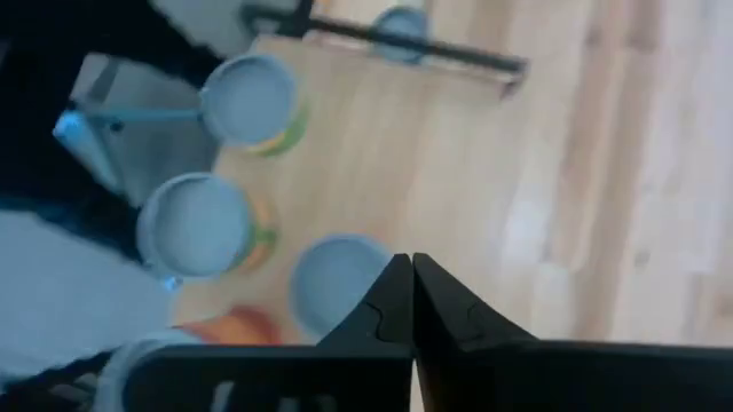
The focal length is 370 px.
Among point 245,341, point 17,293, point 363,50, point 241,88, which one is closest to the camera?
point 245,341

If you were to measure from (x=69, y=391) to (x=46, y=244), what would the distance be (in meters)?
0.92

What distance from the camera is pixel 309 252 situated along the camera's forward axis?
0.21 meters

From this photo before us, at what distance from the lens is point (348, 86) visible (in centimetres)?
27.8

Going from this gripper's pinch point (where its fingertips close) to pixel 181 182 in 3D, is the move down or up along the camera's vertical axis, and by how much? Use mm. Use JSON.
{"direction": "up", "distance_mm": 33}

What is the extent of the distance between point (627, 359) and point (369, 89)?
0.27 meters

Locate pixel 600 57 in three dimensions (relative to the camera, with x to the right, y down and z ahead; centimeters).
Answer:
(25.9, -17.0, 41.5)

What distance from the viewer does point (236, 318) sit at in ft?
0.75

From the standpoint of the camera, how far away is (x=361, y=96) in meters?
0.28

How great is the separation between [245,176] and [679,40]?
489 millimetres

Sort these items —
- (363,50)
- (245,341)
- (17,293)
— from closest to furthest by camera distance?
(245,341) → (363,50) → (17,293)

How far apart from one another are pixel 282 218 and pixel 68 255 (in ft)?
3.91

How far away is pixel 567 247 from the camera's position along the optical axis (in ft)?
1.29

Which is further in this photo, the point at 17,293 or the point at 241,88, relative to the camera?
the point at 17,293

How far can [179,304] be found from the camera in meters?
0.27

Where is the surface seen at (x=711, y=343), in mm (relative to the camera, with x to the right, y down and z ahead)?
(344, 138, 371)

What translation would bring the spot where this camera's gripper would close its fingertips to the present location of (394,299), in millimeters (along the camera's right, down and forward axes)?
(-6, 0, -35)

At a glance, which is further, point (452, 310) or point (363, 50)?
point (363, 50)

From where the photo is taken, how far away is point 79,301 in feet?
3.54

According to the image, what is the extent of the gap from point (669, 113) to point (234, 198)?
459 mm

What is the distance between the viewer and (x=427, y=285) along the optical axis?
8.1 centimetres

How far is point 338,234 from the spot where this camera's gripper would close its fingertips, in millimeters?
159

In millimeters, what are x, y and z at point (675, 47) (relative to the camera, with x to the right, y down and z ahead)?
(340, -180, 411)

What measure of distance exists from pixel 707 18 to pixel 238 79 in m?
0.51

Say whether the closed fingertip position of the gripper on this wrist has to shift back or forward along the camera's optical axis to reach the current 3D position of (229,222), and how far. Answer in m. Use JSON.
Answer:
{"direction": "forward", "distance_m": 0.103}

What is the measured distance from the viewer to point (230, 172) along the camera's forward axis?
27.5cm

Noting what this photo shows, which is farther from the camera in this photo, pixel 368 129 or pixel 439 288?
pixel 368 129
